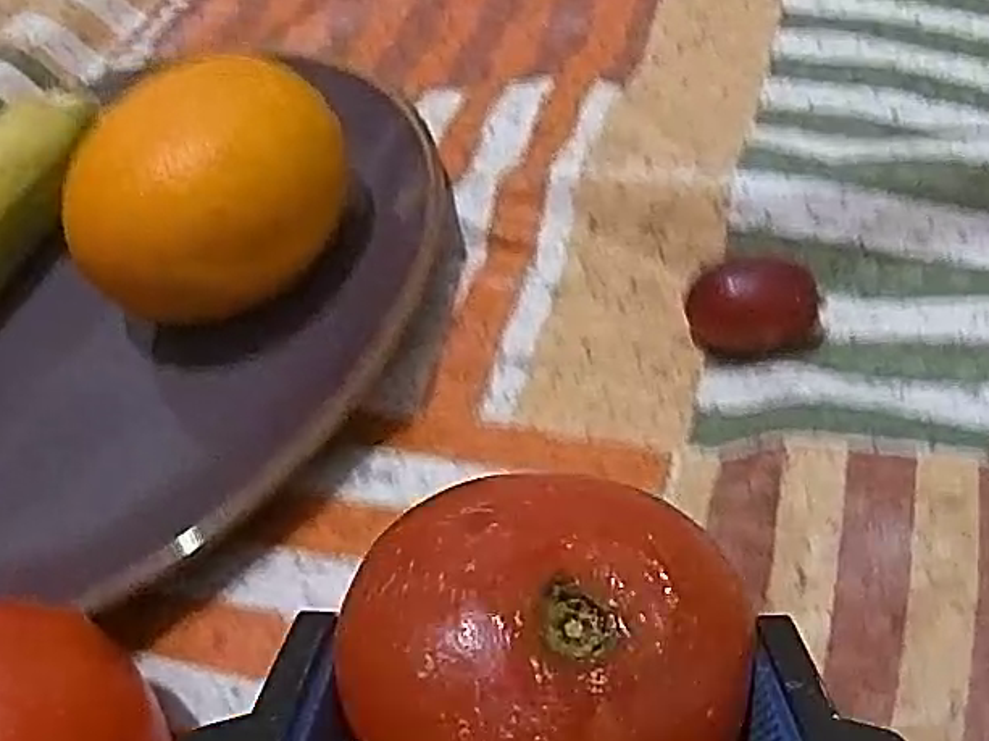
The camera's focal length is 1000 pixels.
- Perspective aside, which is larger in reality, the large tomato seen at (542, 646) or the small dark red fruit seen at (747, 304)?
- the large tomato
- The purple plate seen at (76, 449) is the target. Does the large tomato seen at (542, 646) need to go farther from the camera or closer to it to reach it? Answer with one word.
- farther
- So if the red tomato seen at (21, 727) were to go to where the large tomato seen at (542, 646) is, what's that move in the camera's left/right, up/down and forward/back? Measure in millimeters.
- 72 mm to the right, then 21 mm up, then 25 mm back
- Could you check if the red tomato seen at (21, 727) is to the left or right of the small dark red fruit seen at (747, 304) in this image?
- left
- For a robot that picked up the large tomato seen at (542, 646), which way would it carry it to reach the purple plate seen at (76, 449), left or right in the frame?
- left
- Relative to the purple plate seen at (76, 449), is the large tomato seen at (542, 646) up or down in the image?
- down
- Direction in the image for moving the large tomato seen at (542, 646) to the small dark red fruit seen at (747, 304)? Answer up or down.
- up
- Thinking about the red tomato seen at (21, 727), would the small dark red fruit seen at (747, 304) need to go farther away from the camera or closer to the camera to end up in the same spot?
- closer
